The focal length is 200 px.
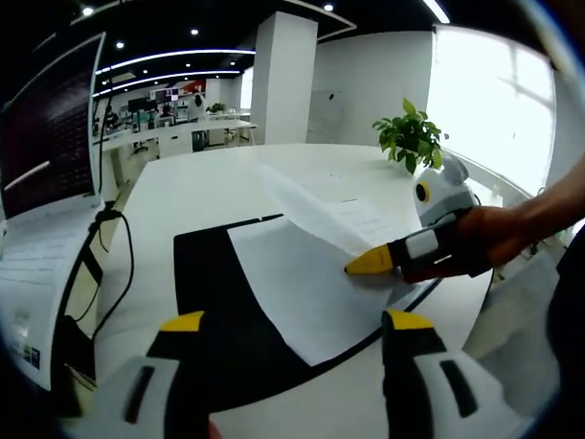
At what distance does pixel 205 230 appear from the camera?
376 millimetres

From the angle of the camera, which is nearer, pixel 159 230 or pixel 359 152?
pixel 159 230

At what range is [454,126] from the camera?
163.5 cm

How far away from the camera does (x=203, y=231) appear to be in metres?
0.374

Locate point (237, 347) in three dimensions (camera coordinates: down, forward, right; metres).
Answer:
(0.146, 0.192, -0.063)

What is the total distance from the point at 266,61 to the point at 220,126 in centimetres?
121.1

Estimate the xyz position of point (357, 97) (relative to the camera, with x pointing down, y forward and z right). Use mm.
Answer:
(-1908, 2616, 1006)

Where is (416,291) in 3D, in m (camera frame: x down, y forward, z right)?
(0.114, 0.262, 0.197)

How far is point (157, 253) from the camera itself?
0.305 m

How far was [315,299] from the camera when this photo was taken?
0.259 meters

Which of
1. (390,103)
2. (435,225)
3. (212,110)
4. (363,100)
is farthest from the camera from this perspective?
(212,110)

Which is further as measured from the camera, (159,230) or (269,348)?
(159,230)

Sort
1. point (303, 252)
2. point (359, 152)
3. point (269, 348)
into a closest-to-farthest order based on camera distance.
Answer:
point (269, 348), point (303, 252), point (359, 152)

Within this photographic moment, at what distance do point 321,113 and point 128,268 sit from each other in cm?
370.7

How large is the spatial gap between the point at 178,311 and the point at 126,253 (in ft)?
0.628

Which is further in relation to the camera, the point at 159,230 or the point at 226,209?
the point at 226,209

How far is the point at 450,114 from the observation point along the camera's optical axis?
5.318 feet

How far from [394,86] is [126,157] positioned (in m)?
4.489

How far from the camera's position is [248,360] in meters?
0.179

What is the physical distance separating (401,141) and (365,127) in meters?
2.211

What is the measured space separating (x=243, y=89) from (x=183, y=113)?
9.973 ft

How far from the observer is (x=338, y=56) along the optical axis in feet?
8.598

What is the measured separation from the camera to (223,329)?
210 millimetres
